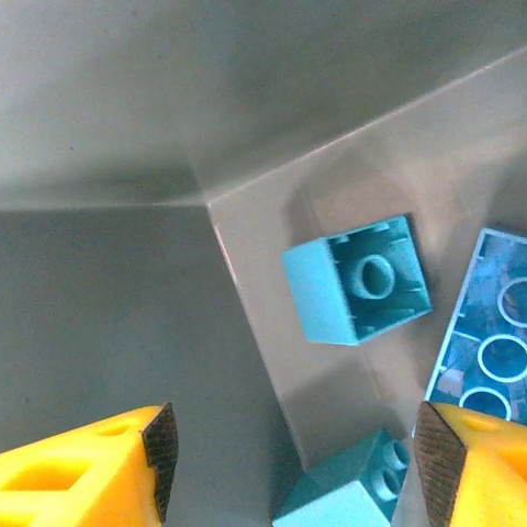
| distance from fingertips to the blue lego at 355,280 | 0.054 meters |
| Image vertical correction to aim the jaws at the blue brick at 352,489 | down |
| hand lateral shift for the blue brick at 352,489 | 0.018 meters to the right |
